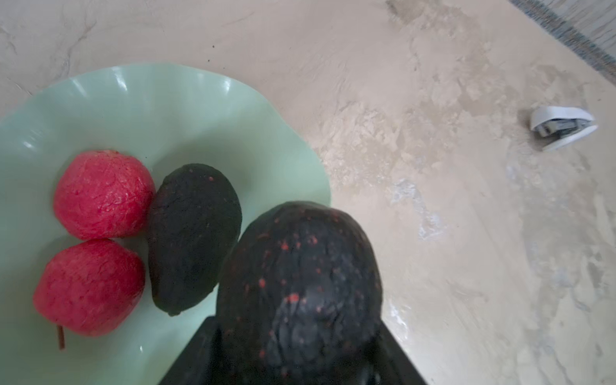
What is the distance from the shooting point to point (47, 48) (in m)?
0.221

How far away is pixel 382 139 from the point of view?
0.265 meters

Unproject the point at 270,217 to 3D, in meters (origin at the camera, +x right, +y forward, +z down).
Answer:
(-0.013, 0.089, 0.008)

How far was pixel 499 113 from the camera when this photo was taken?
302 mm

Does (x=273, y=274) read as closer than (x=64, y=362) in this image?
Yes

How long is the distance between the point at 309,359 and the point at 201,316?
0.152 metres

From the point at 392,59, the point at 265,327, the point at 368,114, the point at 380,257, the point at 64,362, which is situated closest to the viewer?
the point at 265,327

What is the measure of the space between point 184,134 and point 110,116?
4.8 centimetres

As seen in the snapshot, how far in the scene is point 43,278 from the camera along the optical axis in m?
0.145

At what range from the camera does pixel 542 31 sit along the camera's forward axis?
1.158 ft

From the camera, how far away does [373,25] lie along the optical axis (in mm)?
301

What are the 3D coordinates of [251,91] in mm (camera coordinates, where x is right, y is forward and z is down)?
(-42, 185, -69)

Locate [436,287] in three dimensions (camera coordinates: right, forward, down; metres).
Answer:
(0.111, 0.239, 0.076)

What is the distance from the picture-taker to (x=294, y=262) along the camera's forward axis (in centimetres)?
7.6

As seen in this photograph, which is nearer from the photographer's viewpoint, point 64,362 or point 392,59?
point 64,362

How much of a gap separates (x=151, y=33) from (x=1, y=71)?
0.129 metres

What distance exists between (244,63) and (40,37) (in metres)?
0.188

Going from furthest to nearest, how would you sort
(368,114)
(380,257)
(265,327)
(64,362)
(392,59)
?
(392,59) → (368,114) → (380,257) → (64,362) → (265,327)

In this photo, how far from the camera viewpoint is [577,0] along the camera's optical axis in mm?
362

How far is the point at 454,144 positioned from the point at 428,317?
0.529 feet

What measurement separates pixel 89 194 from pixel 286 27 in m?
0.237

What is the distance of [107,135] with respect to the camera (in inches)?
6.93

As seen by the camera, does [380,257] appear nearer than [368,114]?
Yes
